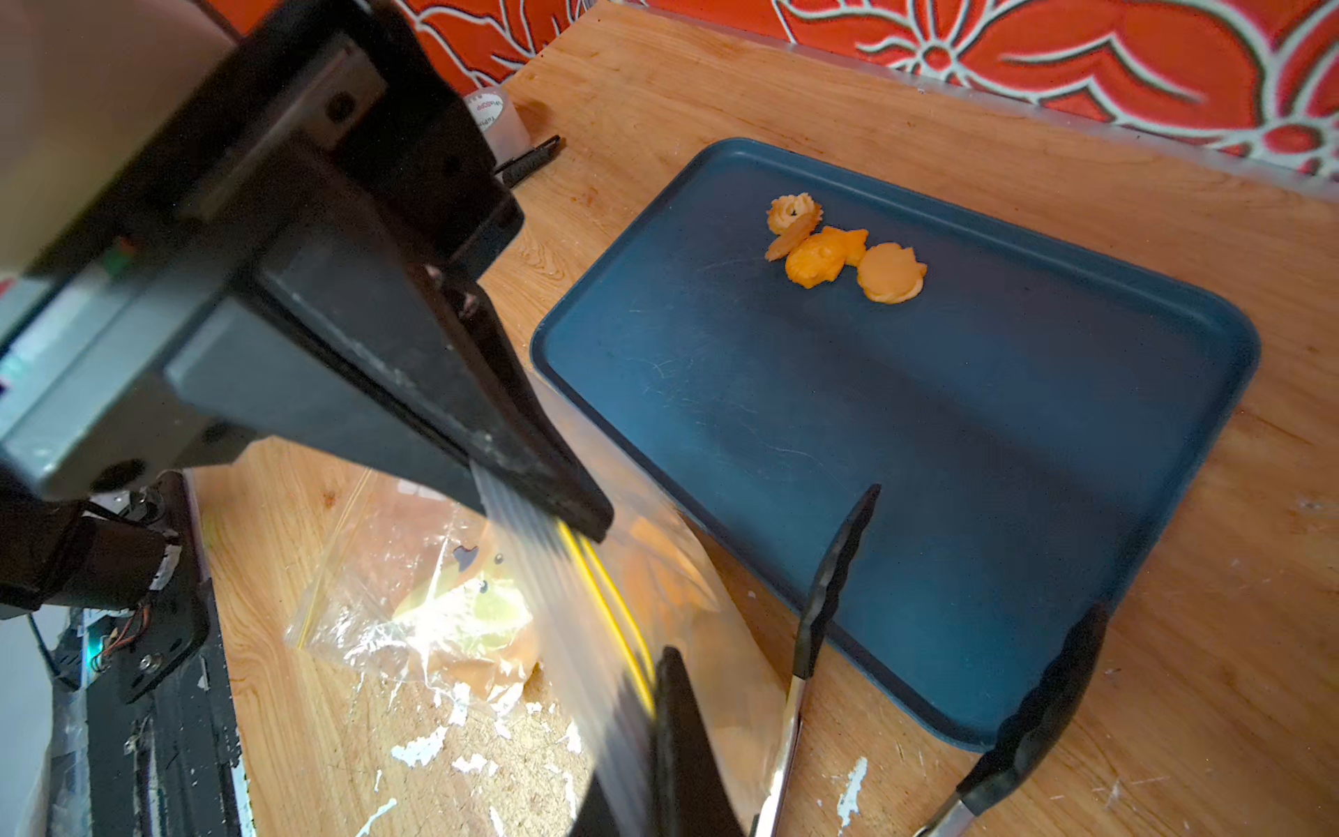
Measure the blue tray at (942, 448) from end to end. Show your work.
True size ≈ 40.4 cm
Endpoints: (689, 163), (1130, 585)
Apparent size = √((1130 − 689)² + (585 − 163)²) = 610 px
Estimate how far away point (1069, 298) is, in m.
0.29
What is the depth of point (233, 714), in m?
0.34
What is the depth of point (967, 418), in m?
0.27
